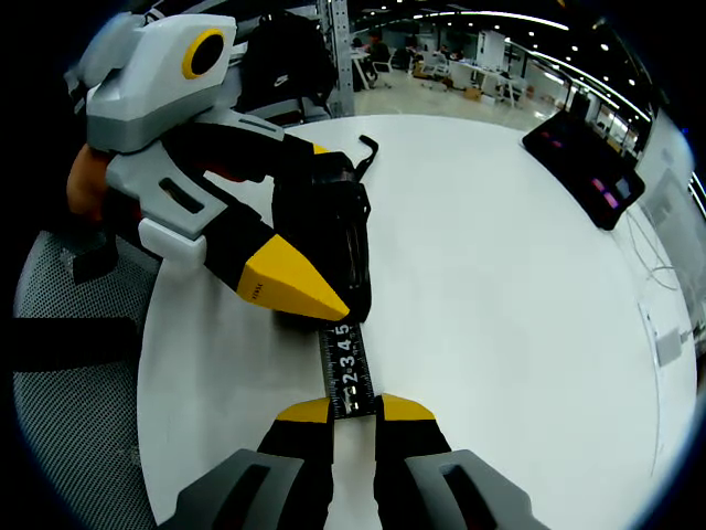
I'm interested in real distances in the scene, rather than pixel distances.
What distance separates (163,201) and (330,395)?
0.123 metres

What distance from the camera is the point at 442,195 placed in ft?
0.697

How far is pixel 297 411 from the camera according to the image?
3.39 inches

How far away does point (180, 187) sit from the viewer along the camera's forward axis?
0.079 metres

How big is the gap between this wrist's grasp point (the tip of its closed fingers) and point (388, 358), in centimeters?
2.6

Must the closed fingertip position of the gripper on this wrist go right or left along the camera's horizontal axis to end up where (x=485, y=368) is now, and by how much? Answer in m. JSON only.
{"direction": "right", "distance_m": 0.082}

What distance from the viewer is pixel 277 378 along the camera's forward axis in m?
0.137

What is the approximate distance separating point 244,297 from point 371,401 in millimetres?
80

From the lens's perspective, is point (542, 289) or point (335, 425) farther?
point (542, 289)

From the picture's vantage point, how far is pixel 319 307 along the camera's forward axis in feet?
0.350

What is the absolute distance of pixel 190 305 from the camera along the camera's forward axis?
0.554ft

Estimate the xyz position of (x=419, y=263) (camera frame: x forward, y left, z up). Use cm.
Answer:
(17.3, -5.0, 1.4)

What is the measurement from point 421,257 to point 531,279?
0.102m

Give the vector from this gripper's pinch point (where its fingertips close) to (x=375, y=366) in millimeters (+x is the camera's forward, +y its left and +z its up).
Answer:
(11, -9, 10)

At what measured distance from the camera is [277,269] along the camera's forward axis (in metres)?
0.095

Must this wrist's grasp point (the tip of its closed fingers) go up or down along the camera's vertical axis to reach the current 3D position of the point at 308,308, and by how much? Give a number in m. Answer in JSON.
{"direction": "up", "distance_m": 0.050}

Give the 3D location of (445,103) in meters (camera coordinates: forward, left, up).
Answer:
(2.131, -1.132, 2.241)

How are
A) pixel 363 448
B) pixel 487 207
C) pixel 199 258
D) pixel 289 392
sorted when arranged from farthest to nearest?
pixel 487 207, pixel 289 392, pixel 363 448, pixel 199 258

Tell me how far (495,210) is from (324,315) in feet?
0.673

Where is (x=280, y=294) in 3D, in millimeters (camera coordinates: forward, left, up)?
(99, 33, -5)

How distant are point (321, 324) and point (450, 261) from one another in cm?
11.0

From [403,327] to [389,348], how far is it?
0.017m

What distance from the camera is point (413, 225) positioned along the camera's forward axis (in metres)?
0.193

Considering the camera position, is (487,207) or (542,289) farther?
(487,207)

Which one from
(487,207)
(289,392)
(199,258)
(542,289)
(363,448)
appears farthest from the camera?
(487,207)

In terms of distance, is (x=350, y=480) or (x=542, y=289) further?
(x=542, y=289)

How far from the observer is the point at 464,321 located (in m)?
0.147
